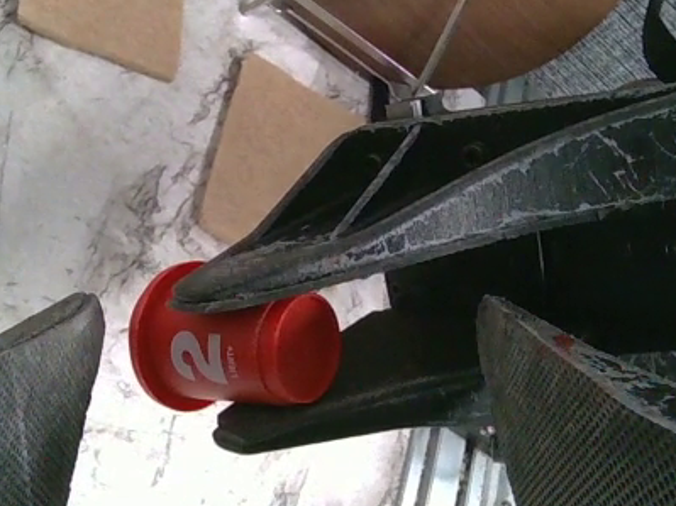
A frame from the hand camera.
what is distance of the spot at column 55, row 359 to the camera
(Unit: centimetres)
roughly 12.1 centimetres
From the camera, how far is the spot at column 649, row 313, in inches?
roughly 6.4 inches
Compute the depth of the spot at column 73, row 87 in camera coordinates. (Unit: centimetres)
roughly 36.5 centimetres
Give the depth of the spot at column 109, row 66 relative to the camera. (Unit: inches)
roughly 15.2 inches
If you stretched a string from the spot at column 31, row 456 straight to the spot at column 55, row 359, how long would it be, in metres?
roughly 0.018 metres
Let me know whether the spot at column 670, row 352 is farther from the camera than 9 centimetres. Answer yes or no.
yes
